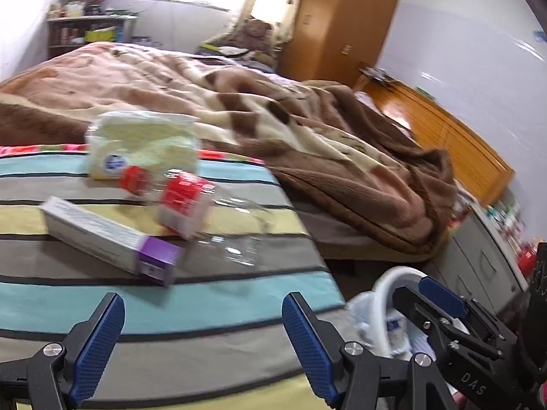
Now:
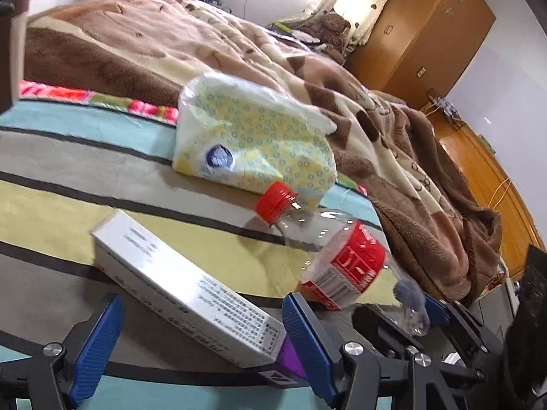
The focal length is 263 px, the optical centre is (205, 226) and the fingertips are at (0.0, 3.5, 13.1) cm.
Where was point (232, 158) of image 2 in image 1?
[123, 160]
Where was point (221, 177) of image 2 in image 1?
[118, 174]
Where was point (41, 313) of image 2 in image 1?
[16, 262]
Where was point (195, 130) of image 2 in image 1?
[95, 150]
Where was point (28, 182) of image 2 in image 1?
[6, 202]
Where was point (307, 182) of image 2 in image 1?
[177, 161]
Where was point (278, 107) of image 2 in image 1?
[147, 120]
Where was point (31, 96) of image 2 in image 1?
out of view
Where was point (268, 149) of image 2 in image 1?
[146, 149]
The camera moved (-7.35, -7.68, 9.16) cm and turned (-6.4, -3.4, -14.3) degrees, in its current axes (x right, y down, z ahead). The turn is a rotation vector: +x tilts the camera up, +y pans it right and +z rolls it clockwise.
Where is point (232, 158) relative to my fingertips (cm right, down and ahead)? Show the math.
Same point in image 1: (123, 160)
Lens distortion: too large to triangulate
Estimated depth ≈ 18.9 cm
Right of the camera = (x - centre x) * depth / focal length = (232 - 205) * 18.9 / 263 = 1.9 cm
Down from the camera = (y - centre y) * depth / focal length = (158 - 226) * 18.9 / 263 = -4.9 cm
Offset = (right, down, depth) - fingertips = (1.9, -4.9, 18.9) - (0.0, 3.5, 13.1) = (1.9, -8.4, 5.8) cm
Between the fingers? no
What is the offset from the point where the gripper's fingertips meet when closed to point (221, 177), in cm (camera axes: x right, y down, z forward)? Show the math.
Same point in image 1: (118, 174)
Lens distortion: too large to triangulate
Estimated depth ≈ 19.1 cm
Right of the camera = (x - centre x) * depth / focal length = (221 - 205) * 19.1 / 263 = 1.2 cm
Down from the camera = (y - centre y) * depth / focal length = (177 - 226) * 19.1 / 263 = -3.6 cm
Offset = (right, down, depth) - fingertips = (1.2, -3.6, 19.1) - (0.0, 3.5, 13.1) = (1.2, -7.1, 6.0) cm
Between the fingers? no
